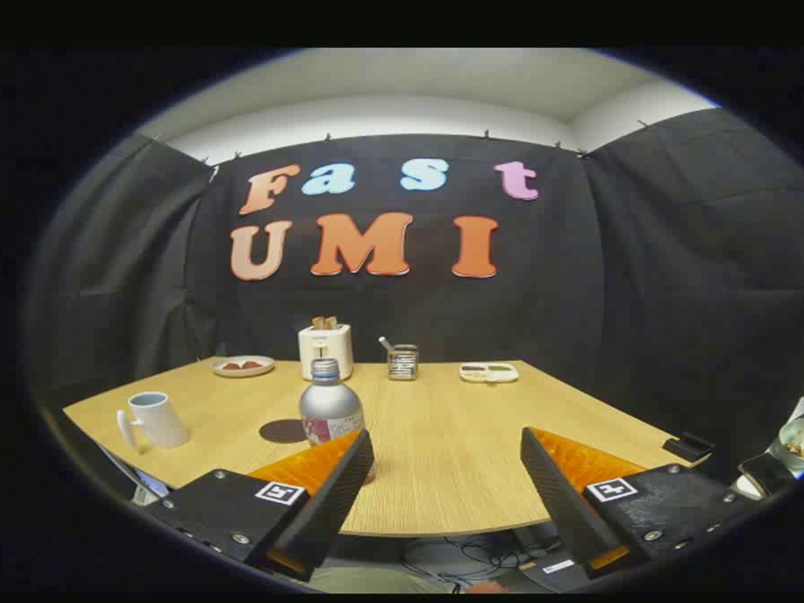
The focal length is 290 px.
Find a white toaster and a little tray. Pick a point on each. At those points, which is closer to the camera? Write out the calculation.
White toaster: pixel (326, 350), depth ~ 71.2 cm
Little tray: pixel (488, 372), depth ~ 78.5 cm
Comparison: 71.2 < 78.5
Closer: white toaster
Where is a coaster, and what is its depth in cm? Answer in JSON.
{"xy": [283, 433], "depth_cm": 41.0}
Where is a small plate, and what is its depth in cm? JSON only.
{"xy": [243, 365], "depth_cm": 78.6}
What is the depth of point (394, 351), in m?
0.771
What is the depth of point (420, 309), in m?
0.963
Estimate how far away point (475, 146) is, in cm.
90.2
